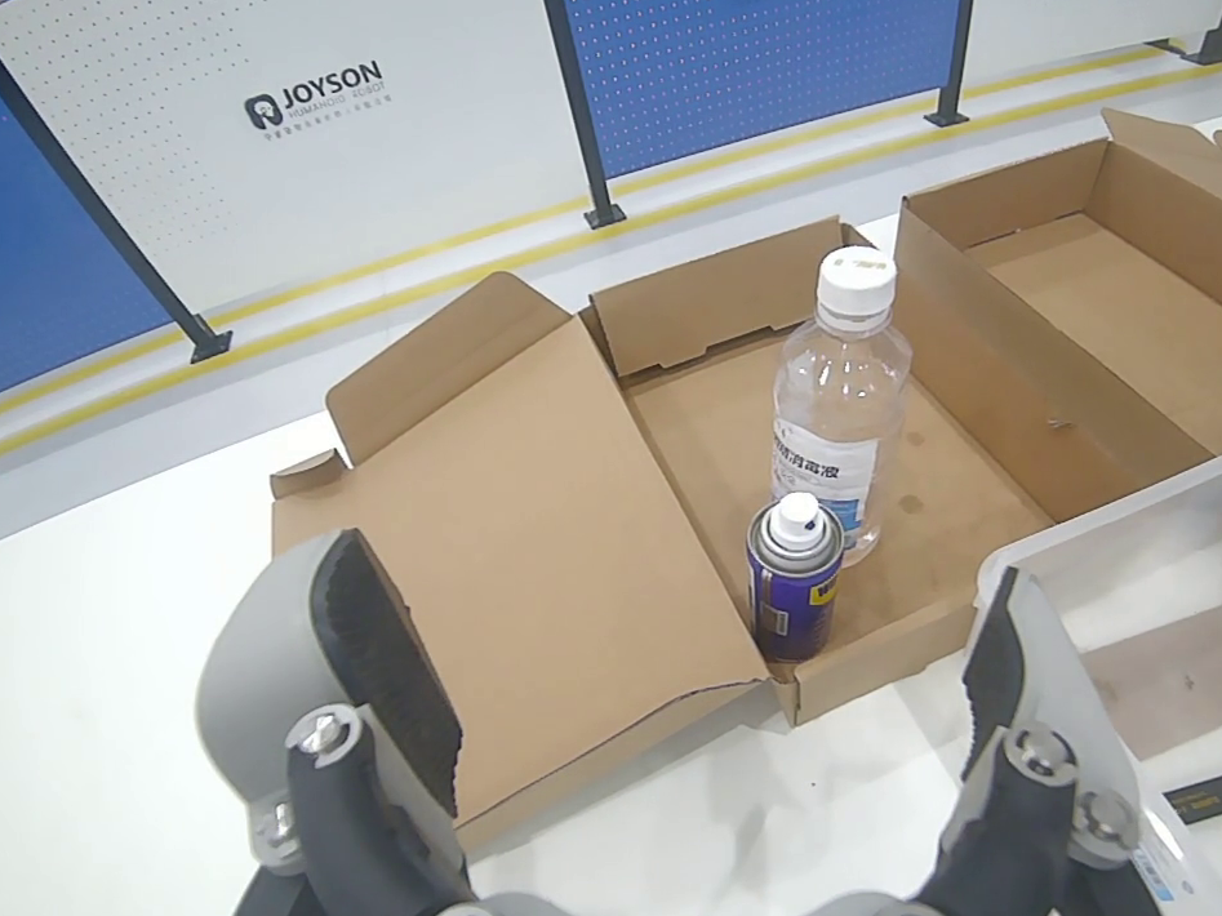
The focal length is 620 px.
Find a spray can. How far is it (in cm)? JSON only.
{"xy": [795, 542], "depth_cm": 26.4}
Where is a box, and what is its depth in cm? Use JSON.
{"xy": [1196, 268], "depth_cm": 47.4}
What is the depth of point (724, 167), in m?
2.320
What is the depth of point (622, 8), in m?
1.845
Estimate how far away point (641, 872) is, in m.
0.294
